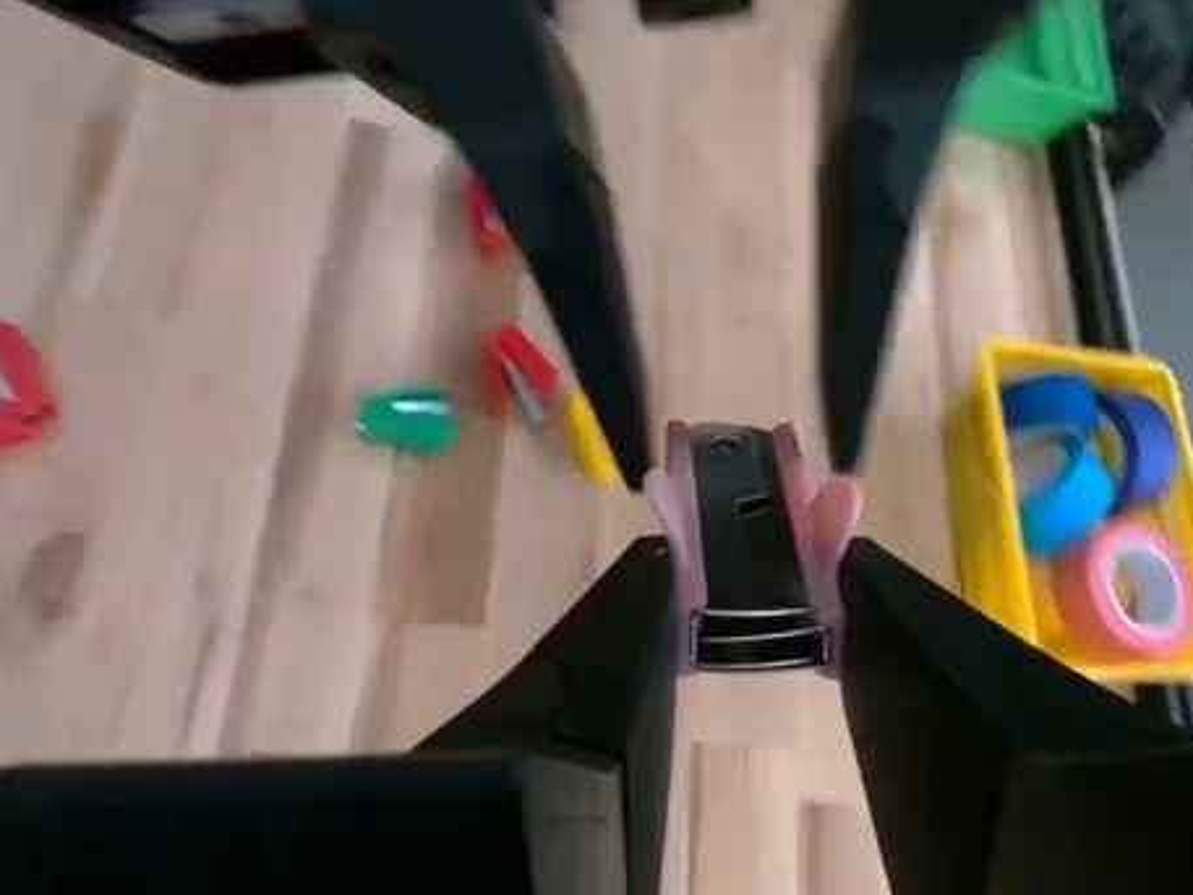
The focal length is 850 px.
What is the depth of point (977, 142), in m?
0.520
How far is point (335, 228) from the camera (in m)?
0.375
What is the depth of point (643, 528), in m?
0.372
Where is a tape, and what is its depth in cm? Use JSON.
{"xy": [1123, 554], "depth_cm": 37.9}
